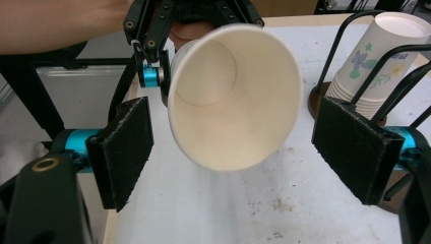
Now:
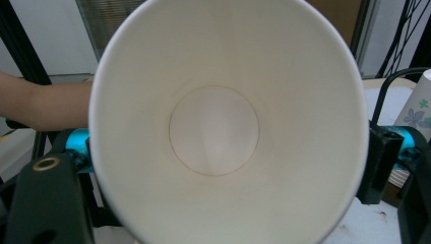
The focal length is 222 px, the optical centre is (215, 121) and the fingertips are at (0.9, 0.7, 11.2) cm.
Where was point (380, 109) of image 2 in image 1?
[336, 46]
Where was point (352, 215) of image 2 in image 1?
[298, 140]
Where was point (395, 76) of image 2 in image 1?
[357, 16]
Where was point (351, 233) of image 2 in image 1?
[295, 153]
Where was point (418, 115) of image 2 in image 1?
[362, 57]
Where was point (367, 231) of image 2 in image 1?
[307, 151]
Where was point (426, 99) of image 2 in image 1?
[371, 42]
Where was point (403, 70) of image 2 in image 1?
[366, 10]
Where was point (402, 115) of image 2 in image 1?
[352, 55]
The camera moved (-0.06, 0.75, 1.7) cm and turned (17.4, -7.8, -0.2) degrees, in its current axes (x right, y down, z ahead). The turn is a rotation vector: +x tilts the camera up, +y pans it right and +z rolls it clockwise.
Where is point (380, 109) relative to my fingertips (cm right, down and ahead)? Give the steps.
Same point in image 1: (336, 46)
Lens distortion: small, but there's too little parallax to triangulate reliably
Depth by eye ≈ 25.3 cm
Right of the camera ≈ 19.1 cm
Down from the camera ≈ -1.4 cm
From the fingertips = (right, down, depth) − fingertips = (19.1, -1.4, 25.3) − (0.9, 0.7, 11.2) = (18.2, -2.1, 14.1) cm
Between the fingers? no
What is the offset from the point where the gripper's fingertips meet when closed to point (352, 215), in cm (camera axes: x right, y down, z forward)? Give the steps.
Same point in image 1: (298, 140)
Lens distortion: small
With the camera's turn undone = (298, 140) rotated by (-17.4, 7.8, 0.2) degrees = (343, 216)
Shift in x = 343 − 352 = -9 px, too small to triangulate
Depth by eye ≈ 23.9 cm
Right of the camera ≈ 14.9 cm
Down from the camera ≈ 10.2 cm
From the fingertips = (right, down, depth) − fingertips = (14.9, 10.2, 23.9) − (0.9, 0.7, 11.2) = (14.0, 9.5, 12.7) cm
Between the fingers? no
